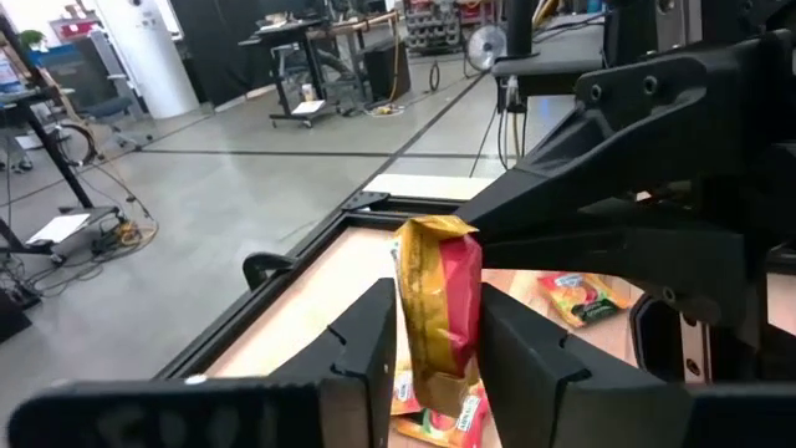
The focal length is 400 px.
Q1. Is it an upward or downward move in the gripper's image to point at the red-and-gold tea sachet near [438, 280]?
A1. up

